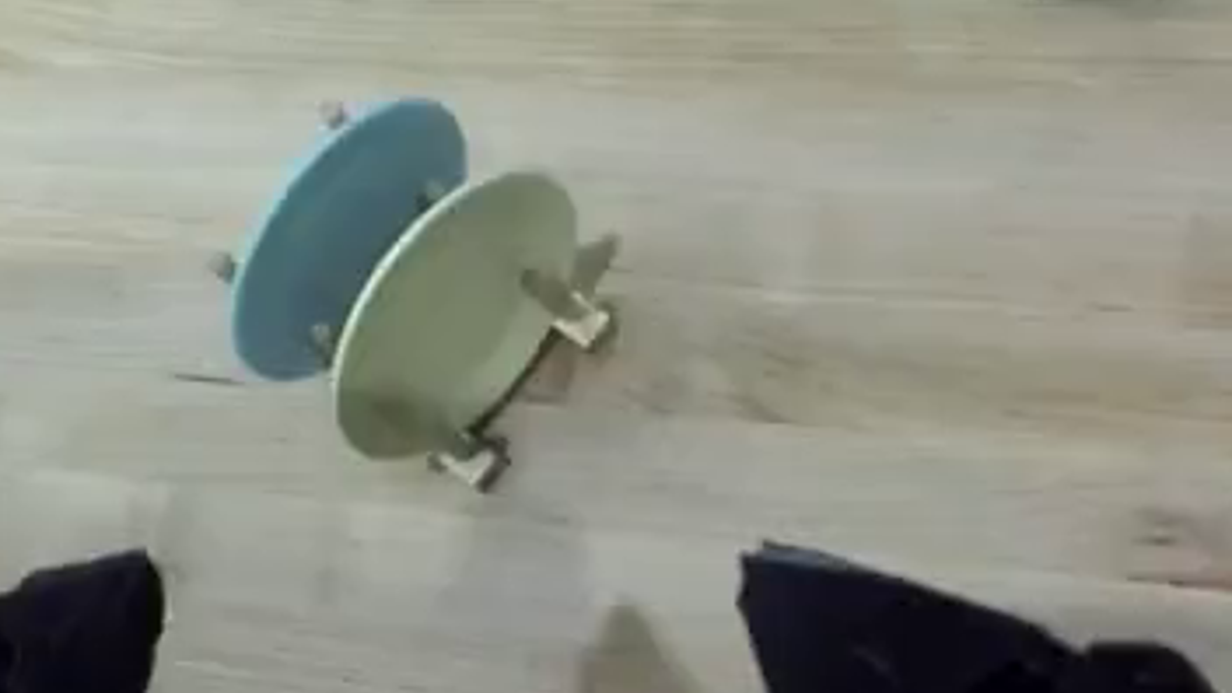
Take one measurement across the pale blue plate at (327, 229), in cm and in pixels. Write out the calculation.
Physical span: about 10.6 cm
Opposite edges: (238, 358), (428, 102)
Apparent span = sqrt((428 - 238)^2 + (358 - 102)^2) = 319 px
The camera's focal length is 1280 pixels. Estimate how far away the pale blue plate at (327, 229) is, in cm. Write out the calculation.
Distance = focal length * physical span / apparent span = 1280 * 10.6 / 319 = 42.5 cm
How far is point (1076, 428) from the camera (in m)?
0.450
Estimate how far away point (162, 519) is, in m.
0.527
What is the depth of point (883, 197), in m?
0.479
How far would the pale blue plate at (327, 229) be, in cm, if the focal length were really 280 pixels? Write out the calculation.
Distance = focal length * physical span / apparent span = 280 * 10.6 / 319 = 9.3 cm
